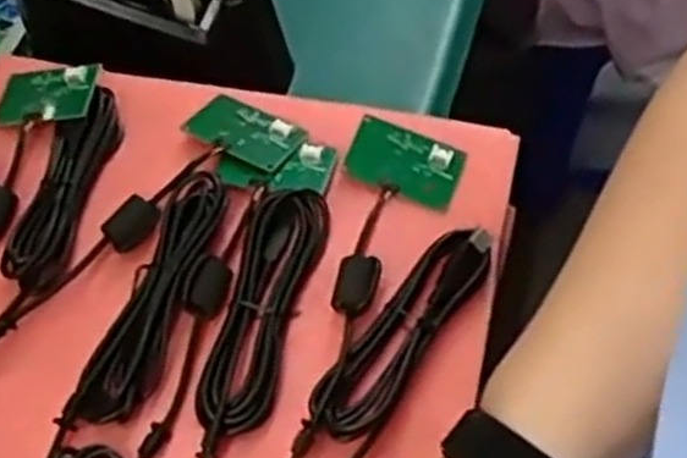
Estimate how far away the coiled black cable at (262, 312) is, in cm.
53.3
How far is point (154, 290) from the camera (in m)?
0.53
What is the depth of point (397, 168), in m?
0.59
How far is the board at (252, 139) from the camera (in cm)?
60.4
